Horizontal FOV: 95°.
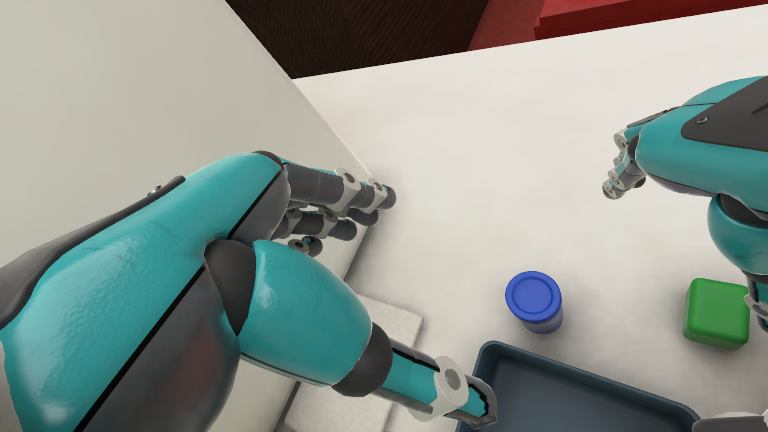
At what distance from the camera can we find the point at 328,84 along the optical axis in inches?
27.53

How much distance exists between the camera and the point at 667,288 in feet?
0.900

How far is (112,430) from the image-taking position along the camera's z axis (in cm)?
3.7

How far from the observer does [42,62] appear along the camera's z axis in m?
0.192

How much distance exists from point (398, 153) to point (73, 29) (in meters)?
0.359

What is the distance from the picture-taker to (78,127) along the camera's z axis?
20.8cm

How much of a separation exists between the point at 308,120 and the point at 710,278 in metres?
0.357

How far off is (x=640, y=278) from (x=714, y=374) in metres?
0.076

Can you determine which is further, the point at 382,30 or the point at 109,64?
the point at 382,30

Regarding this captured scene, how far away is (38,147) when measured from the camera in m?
0.195

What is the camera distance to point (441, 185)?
43.3cm

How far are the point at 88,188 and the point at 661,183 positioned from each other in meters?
0.291

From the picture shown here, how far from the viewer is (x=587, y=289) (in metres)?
0.300

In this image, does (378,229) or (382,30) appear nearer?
(378,229)

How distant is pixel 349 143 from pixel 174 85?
0.335 metres

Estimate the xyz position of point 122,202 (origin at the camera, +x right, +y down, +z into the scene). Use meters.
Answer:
(-0.171, -0.009, 0.230)

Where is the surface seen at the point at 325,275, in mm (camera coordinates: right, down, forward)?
(-10, 11, 63)

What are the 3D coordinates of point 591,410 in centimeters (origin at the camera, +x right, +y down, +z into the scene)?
(15.1, 14.2, 25.7)

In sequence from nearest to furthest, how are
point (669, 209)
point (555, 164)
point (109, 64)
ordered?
point (109, 64) → point (669, 209) → point (555, 164)

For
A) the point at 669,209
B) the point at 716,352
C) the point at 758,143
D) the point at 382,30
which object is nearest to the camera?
the point at 758,143

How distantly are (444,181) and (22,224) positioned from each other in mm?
367

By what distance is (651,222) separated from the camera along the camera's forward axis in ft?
0.994

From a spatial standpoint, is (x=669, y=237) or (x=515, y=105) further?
(x=515, y=105)
